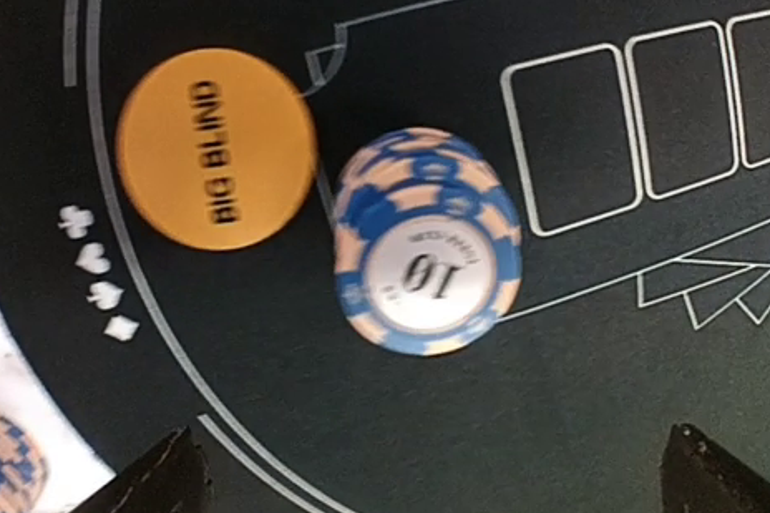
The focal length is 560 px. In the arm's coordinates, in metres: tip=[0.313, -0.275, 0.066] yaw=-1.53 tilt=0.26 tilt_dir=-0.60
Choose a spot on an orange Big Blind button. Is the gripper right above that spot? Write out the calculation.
Orange Big Blind button: at (218, 171)
Going straight down, the gripper lands at: (399, 328)
Gap right in the picture ≈ -0.043 m
Gap up in the picture ≈ 0.047 m
Picture right, in the arm's axes = (cos(yaw), sin(yaw)) = (cos(-1.53), sin(-1.53)) = (0.041, -0.999)
Picture up, in the arm's axes = (-sin(yaw), cos(yaw)) = (0.999, 0.041)
Move = gap right · picture right + gap up · picture up = -0.043 · (0.041, -0.999) + 0.047 · (0.999, 0.041) = (0.045, 0.045) m
New position = tip + move = (0.313, -0.275) + (0.045, 0.045) = (0.358, -0.230) m
Distance to move = √(0.045² + 0.045²) = 0.064 m
Lined up (within 0.02 m)? 0.064 ≥ 0.02, so no
